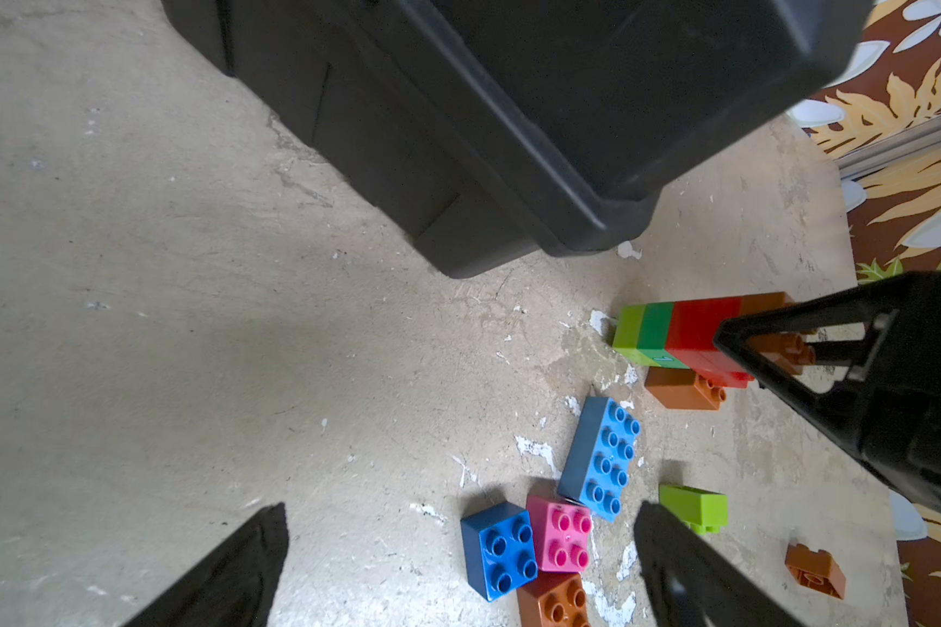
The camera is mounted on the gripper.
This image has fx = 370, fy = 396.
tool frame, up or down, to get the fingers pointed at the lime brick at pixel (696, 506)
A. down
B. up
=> A.
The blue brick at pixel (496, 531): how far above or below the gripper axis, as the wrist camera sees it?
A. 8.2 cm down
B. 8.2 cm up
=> A.
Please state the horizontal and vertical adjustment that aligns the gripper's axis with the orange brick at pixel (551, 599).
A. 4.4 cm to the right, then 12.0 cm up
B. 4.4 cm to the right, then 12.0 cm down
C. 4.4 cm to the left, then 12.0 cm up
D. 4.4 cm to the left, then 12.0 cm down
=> B.
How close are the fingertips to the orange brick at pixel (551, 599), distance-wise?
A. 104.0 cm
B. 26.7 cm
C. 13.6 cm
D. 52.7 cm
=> C.
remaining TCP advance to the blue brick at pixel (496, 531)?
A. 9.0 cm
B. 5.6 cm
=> B.
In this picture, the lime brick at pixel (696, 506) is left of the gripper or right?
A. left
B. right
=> B.
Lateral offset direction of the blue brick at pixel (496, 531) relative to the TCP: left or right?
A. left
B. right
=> B.
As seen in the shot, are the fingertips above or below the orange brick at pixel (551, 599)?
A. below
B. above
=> B.
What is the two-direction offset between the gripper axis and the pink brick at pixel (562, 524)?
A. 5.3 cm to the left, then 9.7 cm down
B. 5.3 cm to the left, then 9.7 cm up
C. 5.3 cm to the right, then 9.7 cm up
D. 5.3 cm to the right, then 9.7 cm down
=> D.
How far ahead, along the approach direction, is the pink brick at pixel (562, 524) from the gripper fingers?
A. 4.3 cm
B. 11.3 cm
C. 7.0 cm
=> C.
